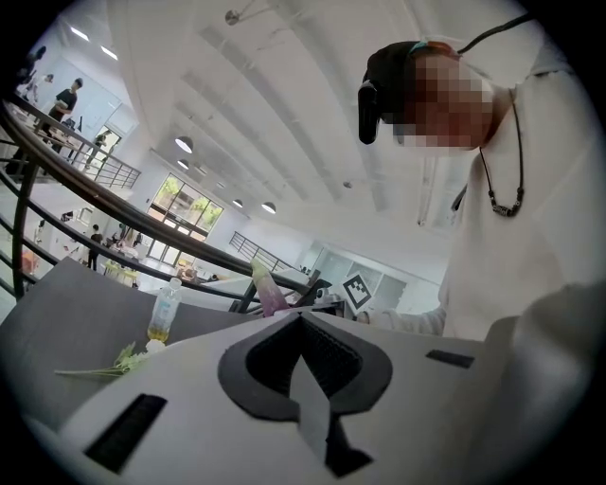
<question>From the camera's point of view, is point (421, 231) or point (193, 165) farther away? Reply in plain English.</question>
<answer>Between point (193, 165) and point (421, 231), the one lying at greater depth is point (193, 165).</answer>
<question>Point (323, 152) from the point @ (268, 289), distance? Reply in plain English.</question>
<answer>The distance separating point (323, 152) and the point @ (268, 289) is roughly 3.74 m.</answer>
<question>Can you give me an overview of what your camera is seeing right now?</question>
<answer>I'm looking through a wide fisheye lens at a bright indoor space with a white ribbed ceiling, hanging lamps and curved black railings. A person in a white top and dark cap, with their face pixelated, stands on the right beside a table holding a clear bottle with yellowish liquid, a leafy green stem and a purplish item. Other people are visible in the background on the left, and part of a gripper fills the foreground.</answer>
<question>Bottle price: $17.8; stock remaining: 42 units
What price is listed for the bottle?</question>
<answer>The listed price for the bottle is $17.8.</answer>
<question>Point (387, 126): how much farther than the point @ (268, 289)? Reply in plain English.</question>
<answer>The camera's distance to point (387, 126) is greater than its distance to the point @ (268, 289) by 1.48 m.</answer>
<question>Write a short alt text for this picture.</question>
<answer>Fisheye gripper view of person beside table</answer>
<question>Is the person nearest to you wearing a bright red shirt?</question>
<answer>No, the person nearest to me is wearing a white top.</answer>
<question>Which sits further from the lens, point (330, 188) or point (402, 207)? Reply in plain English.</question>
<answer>Measured from the camera, the farther of point (402, 207) and point (330, 188) is point (330, 188).</answer>
